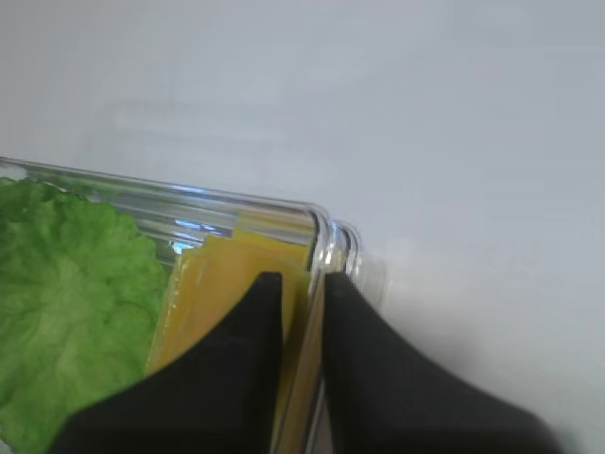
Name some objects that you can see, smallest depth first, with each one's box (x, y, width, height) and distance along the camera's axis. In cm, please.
1. yellow cheese slice: [147, 230, 163, 195], 18.8 cm
2. clear plastic container: [0, 158, 368, 296], 21.2 cm
3. green lettuce leaf: [0, 179, 166, 275], 22.5 cm

